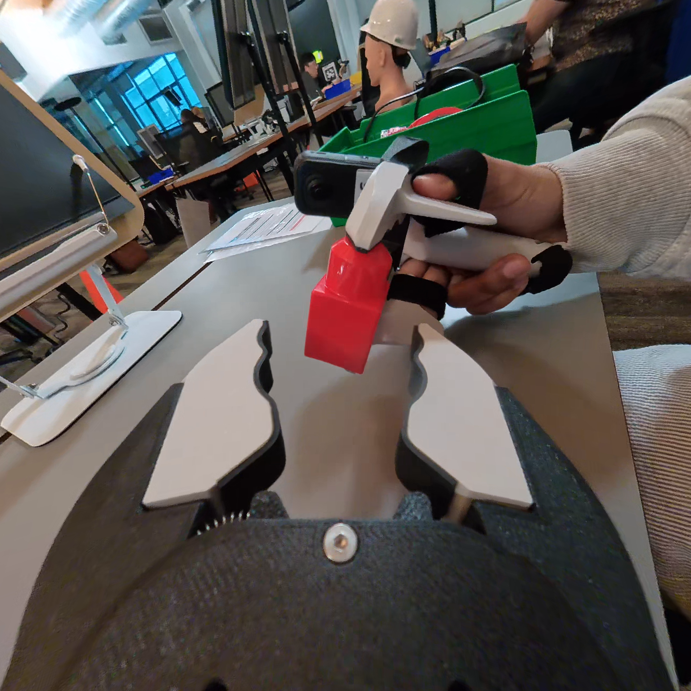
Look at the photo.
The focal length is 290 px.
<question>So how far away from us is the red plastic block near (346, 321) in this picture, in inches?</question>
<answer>5.0</answer>
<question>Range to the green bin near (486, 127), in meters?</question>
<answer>0.326</answer>
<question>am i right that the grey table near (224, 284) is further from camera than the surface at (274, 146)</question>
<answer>No</answer>
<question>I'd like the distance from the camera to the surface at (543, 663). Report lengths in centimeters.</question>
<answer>3.8</answer>
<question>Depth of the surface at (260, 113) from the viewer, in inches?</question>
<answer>91.6</answer>
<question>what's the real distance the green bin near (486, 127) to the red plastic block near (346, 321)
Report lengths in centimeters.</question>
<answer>34.6</answer>
